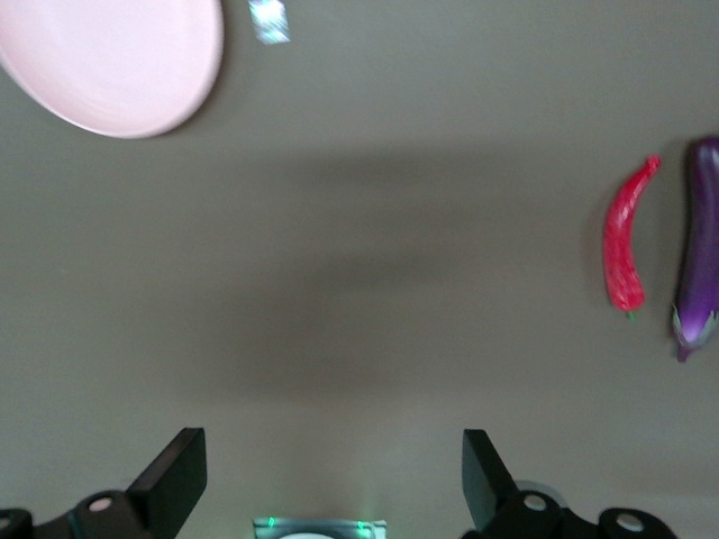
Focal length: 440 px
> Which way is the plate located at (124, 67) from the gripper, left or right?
left
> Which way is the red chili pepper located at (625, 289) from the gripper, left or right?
right
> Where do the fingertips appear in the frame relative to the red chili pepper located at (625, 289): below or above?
below
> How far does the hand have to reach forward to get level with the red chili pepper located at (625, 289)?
29.0 cm
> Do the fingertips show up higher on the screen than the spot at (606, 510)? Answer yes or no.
yes
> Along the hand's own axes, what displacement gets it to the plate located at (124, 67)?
left 20.6 cm, then up 22.8 cm, then forward 24.7 cm
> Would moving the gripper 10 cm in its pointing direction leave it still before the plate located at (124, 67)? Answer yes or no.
yes
